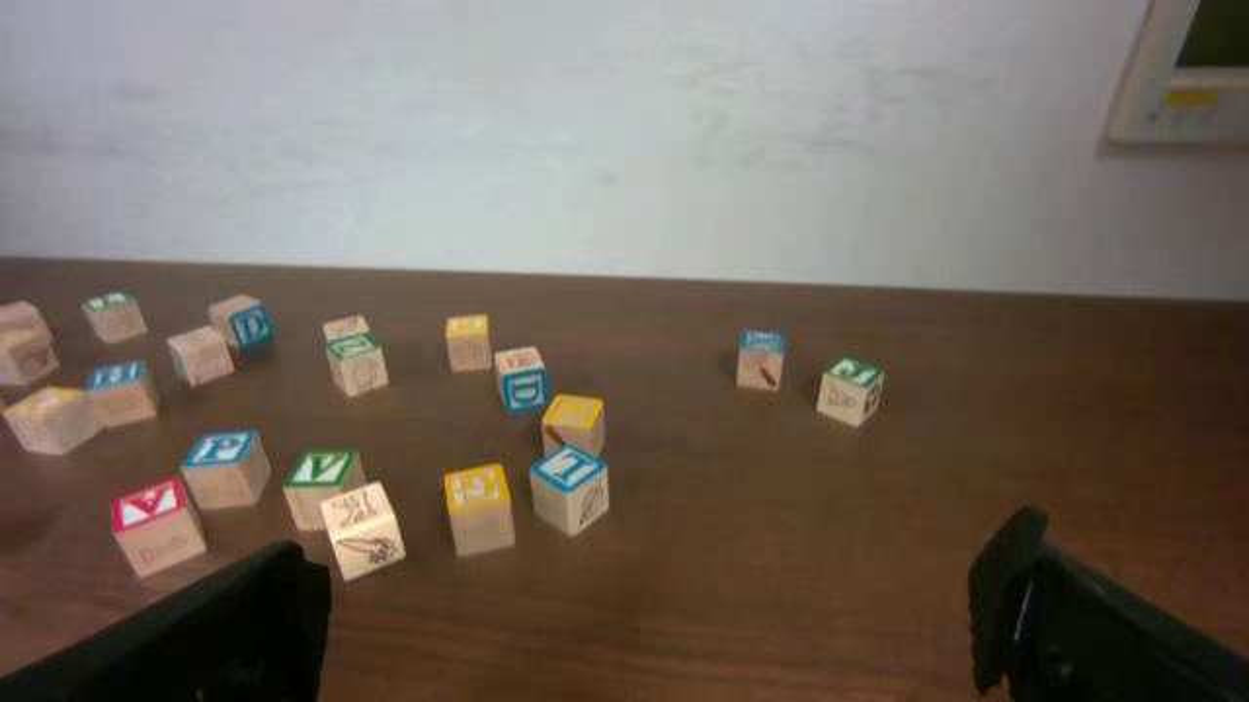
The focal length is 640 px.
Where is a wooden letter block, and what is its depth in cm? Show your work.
Pixel: (159, 535)
Edges: (142, 491), (171, 563)
Size in pixels = √((171 − 142)² + (563 − 491)²) = 78 px
Real size ≈ 4.0 cm
Distance from the camera = focal length × real size / size in pixels = 640 × 4.0 / 78 = 32.8 cm
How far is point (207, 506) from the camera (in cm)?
35.4
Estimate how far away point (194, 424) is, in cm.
43.1
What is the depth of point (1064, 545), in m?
0.330
